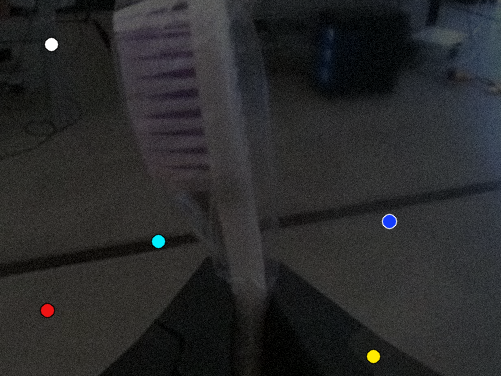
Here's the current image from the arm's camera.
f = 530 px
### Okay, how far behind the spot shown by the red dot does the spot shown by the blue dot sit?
Depth difference is 0.58 metres.

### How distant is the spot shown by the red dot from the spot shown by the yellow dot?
roughly 1.65 metres

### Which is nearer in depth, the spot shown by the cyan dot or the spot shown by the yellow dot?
The spot shown by the yellow dot, I think.

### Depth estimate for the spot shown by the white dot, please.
Depth: 2.55 metres.

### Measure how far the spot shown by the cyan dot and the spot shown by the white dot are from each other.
1.30 metres

